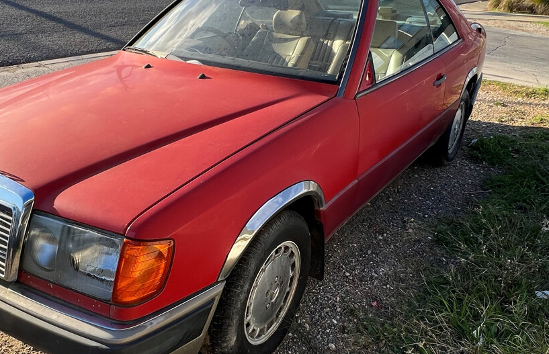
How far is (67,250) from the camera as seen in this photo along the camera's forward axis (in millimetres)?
1632

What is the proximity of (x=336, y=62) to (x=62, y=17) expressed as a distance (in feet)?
23.1

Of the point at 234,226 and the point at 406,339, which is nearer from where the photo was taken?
the point at 234,226

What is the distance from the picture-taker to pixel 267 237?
2068mm

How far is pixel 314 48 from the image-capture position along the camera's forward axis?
9.34ft

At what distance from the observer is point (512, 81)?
784 cm

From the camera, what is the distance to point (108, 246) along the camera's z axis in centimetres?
159

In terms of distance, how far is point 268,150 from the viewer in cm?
205

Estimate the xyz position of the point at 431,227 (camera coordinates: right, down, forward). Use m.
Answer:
(1.10, 0.36, 3.70)

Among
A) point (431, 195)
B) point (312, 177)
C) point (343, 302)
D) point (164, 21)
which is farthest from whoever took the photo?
point (431, 195)

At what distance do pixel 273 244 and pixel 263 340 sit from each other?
1.68 feet

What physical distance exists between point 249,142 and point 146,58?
1.29 m

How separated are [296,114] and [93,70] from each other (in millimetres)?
1299

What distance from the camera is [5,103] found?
2276mm

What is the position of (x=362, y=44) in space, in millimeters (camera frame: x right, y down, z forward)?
(470, -717, 2790)

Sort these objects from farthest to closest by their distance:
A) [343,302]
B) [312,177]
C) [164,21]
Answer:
1. [164,21]
2. [343,302]
3. [312,177]

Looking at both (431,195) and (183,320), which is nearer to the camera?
(183,320)

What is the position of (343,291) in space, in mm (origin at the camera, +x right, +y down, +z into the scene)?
(387, 658, 2933)

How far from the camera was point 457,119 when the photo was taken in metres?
4.61

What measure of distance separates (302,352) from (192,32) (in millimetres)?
1996

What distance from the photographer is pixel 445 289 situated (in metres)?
2.95

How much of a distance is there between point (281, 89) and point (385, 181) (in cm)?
108

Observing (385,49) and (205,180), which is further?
(385,49)
